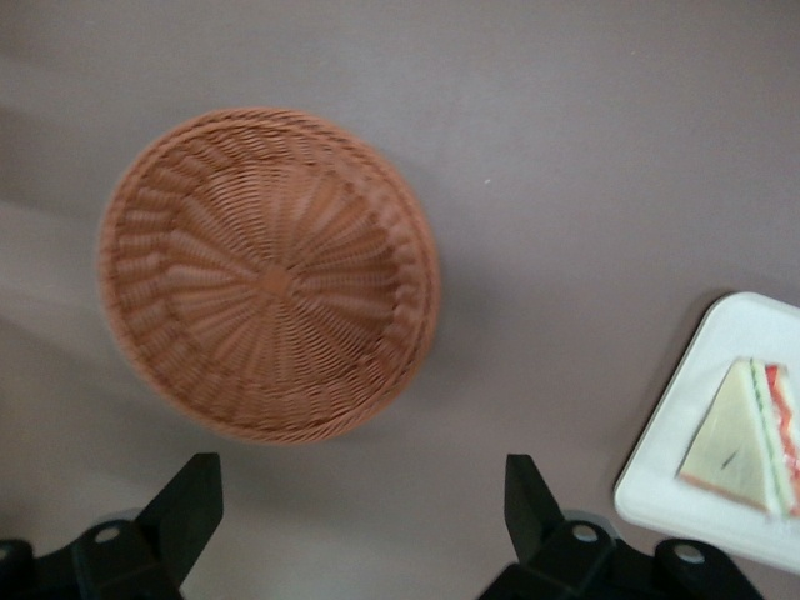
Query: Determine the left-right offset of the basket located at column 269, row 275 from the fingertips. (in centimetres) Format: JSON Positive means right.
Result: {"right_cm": -11.1}
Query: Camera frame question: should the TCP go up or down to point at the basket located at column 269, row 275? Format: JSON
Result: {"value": "up"}
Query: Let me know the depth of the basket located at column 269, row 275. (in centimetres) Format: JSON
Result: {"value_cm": 45.1}
